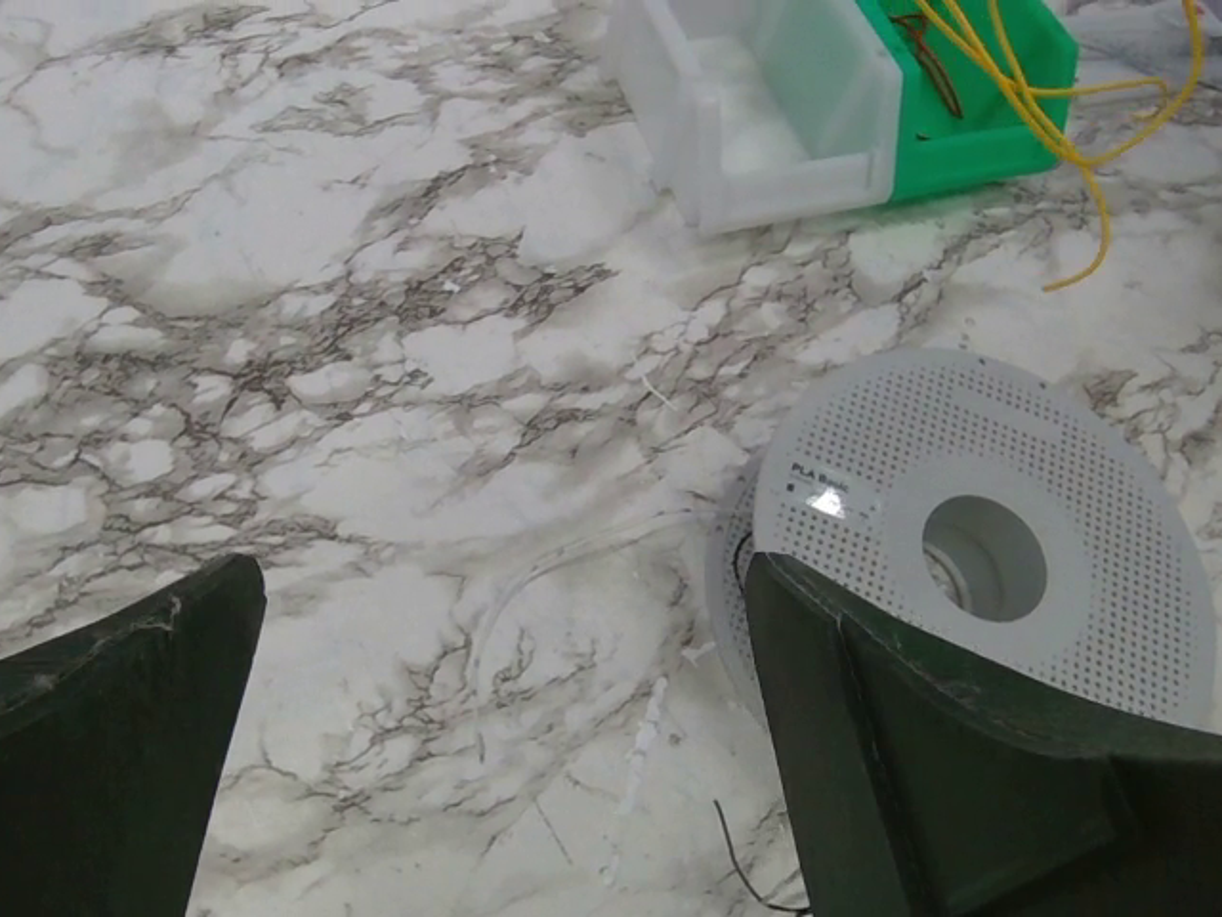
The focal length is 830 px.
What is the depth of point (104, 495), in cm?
36.8
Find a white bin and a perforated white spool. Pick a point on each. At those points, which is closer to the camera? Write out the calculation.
White bin: pixel (762, 182), depth ≈ 44.0 cm
Perforated white spool: pixel (919, 428), depth ≈ 36.0 cm
Depths: 36.0 < 44.0
Closer: perforated white spool
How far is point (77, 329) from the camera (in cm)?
40.0
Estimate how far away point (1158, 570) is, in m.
0.346
